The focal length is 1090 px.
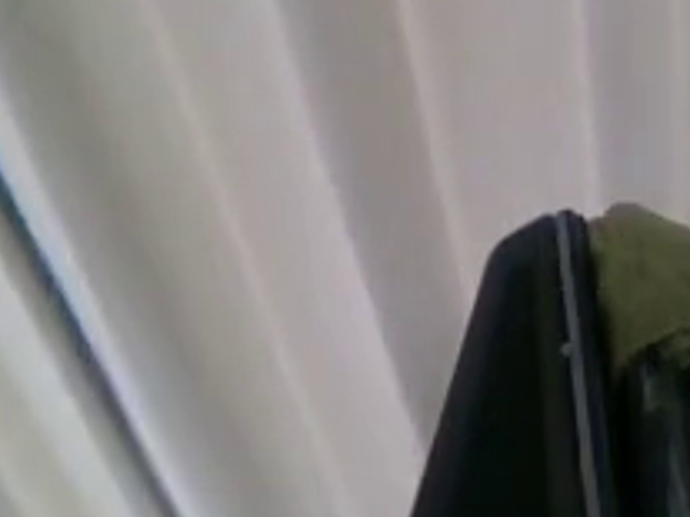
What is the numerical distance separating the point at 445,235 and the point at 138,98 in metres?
0.25

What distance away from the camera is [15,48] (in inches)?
25.54

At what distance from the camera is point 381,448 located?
3.005 ft

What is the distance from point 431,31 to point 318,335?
25.0 cm

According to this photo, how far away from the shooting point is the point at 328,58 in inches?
27.25

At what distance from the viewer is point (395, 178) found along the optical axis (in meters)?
0.78

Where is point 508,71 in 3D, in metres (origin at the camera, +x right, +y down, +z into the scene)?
(0.111, -0.127, 0.731)

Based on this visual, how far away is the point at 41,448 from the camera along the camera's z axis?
884 millimetres

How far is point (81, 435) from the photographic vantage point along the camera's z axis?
83.9cm

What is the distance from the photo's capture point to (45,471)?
90.5 cm

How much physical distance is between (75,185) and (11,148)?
4.7 cm

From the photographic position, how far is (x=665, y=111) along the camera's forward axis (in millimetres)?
789

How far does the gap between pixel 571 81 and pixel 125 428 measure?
1.378ft

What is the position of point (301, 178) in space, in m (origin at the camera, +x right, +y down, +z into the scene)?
(-0.026, -0.054, 0.742)

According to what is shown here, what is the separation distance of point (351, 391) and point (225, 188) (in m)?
0.21

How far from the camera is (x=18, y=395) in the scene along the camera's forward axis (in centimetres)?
84.2

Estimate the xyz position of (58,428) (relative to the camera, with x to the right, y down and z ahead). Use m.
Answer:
(-0.211, 0.127, 0.848)

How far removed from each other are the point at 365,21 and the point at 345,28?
0.02m
